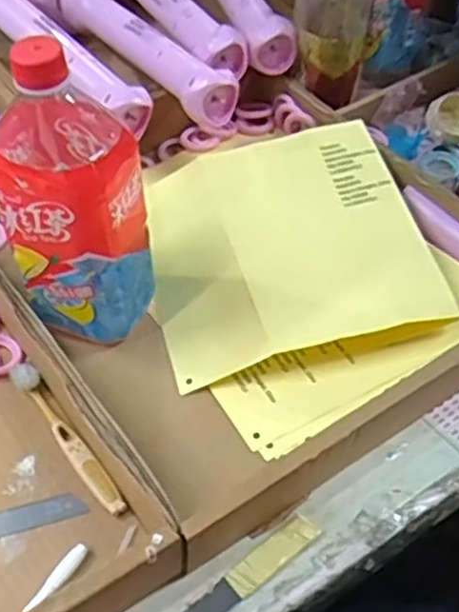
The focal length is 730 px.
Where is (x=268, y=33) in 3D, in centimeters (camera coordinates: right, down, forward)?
(3.4, -24.1, 66.4)

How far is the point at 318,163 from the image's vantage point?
624 millimetres

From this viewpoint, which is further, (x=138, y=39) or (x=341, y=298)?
(x=138, y=39)

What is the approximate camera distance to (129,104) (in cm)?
61.1

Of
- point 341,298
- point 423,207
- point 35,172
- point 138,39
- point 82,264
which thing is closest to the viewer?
point 35,172

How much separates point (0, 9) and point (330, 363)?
45.4 centimetres

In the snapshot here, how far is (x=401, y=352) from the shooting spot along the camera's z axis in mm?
544

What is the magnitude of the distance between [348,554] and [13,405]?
0.817ft

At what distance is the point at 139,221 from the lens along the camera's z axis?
49.0 cm

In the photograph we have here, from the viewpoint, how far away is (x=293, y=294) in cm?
54.2

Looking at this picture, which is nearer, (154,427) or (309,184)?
(154,427)

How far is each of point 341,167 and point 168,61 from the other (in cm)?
17.9

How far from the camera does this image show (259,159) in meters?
0.61

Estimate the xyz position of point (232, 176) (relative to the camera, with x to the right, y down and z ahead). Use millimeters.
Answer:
(2, -103, 591)

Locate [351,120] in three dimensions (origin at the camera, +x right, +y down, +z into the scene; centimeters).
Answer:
(10.6, -16.1, 65.3)

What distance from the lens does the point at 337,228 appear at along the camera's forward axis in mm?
596

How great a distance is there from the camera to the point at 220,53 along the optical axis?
2.178 ft

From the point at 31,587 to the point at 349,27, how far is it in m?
0.55

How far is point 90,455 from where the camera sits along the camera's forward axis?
47.2 centimetres

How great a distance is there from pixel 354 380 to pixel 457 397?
75mm

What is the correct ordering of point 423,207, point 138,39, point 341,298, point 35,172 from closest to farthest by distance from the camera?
point 35,172 < point 341,298 < point 423,207 < point 138,39

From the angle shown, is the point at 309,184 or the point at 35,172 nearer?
the point at 35,172

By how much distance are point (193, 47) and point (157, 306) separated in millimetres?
258
